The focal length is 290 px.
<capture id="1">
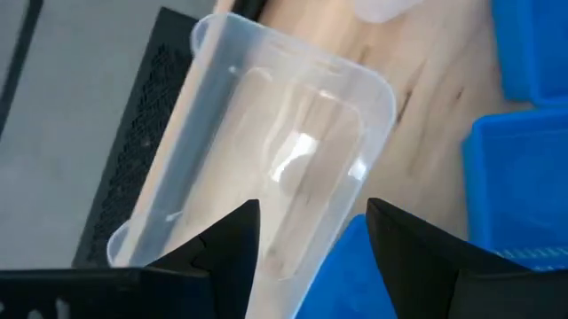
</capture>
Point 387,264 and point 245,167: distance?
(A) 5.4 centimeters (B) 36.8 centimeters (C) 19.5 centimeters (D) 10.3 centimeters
(C) 19.5 centimeters
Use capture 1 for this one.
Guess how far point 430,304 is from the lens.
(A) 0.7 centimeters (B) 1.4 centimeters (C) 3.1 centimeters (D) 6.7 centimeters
(D) 6.7 centimeters
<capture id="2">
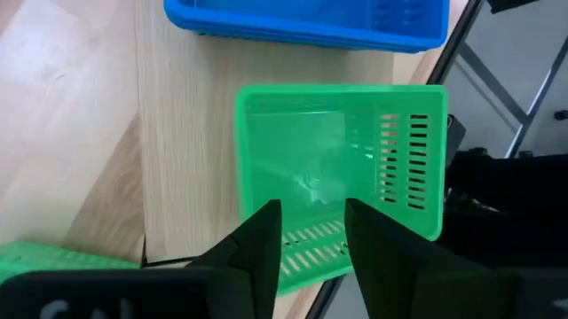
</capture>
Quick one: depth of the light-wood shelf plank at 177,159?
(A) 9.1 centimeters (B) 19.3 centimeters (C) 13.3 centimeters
(B) 19.3 centimeters
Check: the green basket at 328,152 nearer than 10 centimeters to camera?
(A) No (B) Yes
(A) No
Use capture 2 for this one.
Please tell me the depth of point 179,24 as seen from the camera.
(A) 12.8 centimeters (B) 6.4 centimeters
(A) 12.8 centimeters
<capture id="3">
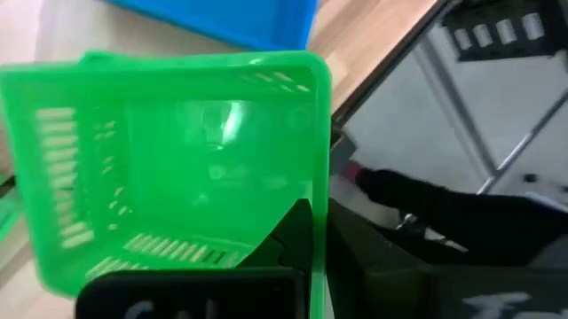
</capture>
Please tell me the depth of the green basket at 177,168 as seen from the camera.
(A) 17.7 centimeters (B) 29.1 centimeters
(A) 17.7 centimeters
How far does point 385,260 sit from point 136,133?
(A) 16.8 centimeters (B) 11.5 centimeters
(A) 16.8 centimeters
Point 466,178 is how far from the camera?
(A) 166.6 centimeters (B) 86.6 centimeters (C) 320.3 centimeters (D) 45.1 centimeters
(A) 166.6 centimeters
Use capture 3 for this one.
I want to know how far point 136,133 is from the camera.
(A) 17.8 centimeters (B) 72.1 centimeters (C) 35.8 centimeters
(A) 17.8 centimeters
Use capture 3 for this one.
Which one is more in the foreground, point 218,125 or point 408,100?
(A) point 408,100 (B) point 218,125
(B) point 218,125
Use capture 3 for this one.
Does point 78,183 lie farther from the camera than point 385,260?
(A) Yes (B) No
(A) Yes
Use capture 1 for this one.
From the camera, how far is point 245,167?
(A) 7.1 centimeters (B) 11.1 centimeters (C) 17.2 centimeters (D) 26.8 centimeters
(D) 26.8 centimeters
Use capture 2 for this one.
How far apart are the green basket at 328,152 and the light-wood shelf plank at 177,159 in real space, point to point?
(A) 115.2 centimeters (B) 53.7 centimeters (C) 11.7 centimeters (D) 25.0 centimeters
(C) 11.7 centimeters
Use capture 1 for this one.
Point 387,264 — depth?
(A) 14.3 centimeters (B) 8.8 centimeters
(B) 8.8 centimeters
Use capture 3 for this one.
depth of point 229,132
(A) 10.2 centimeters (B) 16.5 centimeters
(B) 16.5 centimeters
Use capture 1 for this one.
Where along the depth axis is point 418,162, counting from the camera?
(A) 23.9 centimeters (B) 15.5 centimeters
(A) 23.9 centimeters
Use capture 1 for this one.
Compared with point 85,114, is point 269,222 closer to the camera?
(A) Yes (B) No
(A) Yes
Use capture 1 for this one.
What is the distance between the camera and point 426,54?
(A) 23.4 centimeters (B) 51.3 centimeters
(A) 23.4 centimeters
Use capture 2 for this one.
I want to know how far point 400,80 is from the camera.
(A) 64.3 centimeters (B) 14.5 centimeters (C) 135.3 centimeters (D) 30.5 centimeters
(D) 30.5 centimeters
